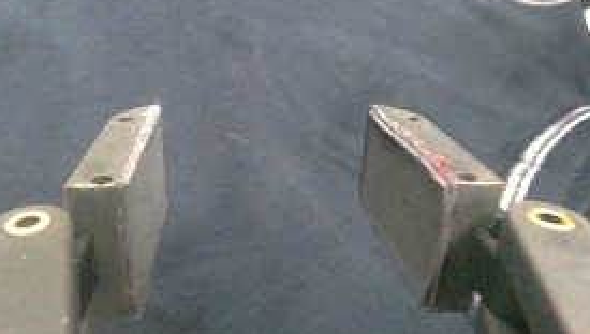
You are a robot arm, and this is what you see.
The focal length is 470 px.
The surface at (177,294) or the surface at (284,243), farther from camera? The surface at (284,243).
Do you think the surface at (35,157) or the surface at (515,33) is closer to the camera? The surface at (35,157).
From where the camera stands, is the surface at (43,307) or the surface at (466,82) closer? The surface at (43,307).
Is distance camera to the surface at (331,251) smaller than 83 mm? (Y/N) N.
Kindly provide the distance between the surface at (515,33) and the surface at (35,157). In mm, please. 289 mm.
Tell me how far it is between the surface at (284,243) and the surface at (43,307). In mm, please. 117 mm.
